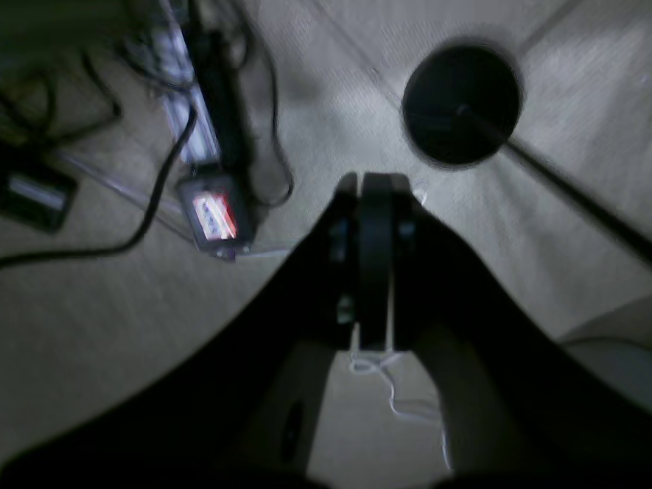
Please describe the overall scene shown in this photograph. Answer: The photograph is a dim, blurry view of a greyish surface, with a dark gripper extending into the frame from the bottom. Black cables and dark, box-like items lie at the left, one of them bearing a red and white marking. At the upper right there is a round black object with a dark rod extending from it towards the right edge.
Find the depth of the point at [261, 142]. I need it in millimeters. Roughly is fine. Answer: 732 mm
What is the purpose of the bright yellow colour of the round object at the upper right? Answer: The round object at the upper right is black, not bright yellow.
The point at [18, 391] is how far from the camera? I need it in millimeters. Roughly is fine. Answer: 1004 mm
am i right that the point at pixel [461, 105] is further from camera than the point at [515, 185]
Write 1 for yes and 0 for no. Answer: 0
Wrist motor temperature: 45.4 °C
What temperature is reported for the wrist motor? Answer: The reported wrist motor temperature is 45.4 °C.
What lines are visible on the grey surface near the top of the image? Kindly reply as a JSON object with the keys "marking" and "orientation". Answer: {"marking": "thin, straight dark lines", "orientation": "diagonal"}
